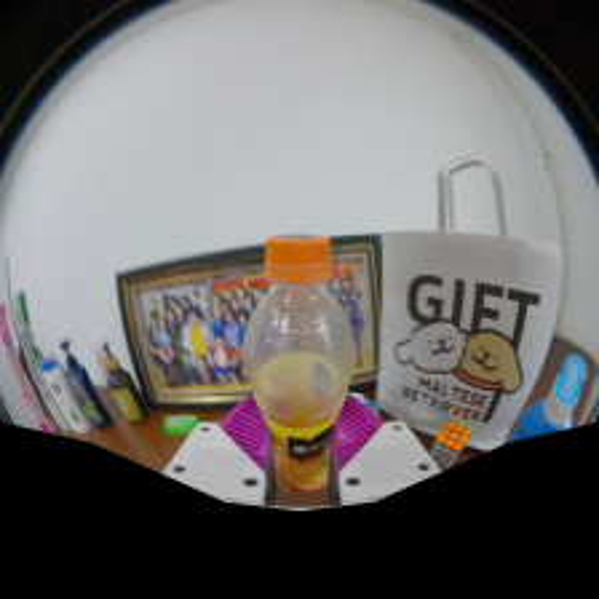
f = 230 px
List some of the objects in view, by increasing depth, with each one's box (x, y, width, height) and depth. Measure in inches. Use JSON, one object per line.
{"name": "rubik's cube", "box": [431, 423, 40, 48], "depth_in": 9.9}
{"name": "white gift bag", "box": [377, 158, 185, 291], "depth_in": 10.6}
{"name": "amber pump bottle", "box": [104, 345, 48, 78], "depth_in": 14.8}
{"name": "green plastic object", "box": [163, 414, 38, 22], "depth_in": 15.6}
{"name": "framed group photo", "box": [118, 235, 262, 171], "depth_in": 18.4}

